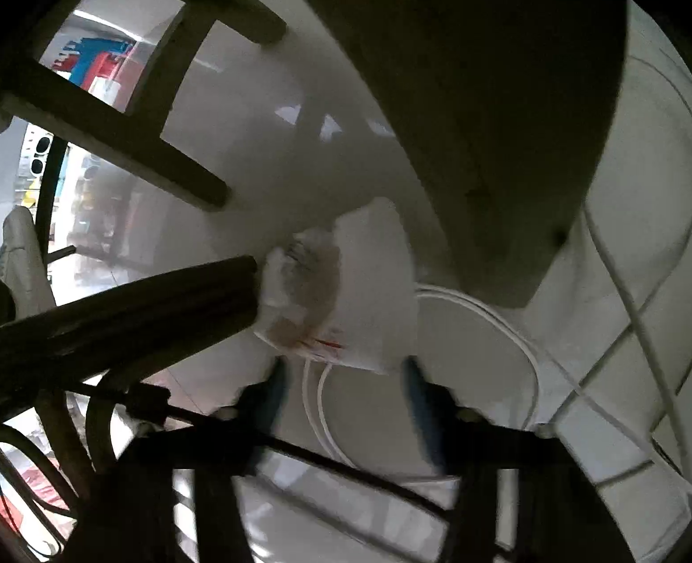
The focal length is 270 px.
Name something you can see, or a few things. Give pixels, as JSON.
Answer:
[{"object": "crumpled white stained napkin", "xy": [342, 293]}]

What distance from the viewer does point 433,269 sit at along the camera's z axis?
157 millimetres

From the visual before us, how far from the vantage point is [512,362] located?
13.8 centimetres

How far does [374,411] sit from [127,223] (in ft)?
1.418

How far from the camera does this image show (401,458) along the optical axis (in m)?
0.158

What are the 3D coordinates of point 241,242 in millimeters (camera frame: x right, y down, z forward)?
(-88, -33, 218)

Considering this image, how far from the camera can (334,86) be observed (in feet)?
0.604

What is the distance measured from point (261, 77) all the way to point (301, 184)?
15.6cm

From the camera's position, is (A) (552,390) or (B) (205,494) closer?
(B) (205,494)

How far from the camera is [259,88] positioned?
0.219 meters

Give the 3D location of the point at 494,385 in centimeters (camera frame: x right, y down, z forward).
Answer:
(9.1, 6.3, 14.1)

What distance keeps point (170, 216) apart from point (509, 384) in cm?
35.8

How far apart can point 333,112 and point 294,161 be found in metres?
0.050

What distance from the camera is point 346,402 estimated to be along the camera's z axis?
0.565 feet

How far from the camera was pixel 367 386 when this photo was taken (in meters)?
0.169

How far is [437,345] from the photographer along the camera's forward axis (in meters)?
0.152

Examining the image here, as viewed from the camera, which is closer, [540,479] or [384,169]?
[540,479]

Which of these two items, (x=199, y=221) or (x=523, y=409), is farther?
(x=199, y=221)
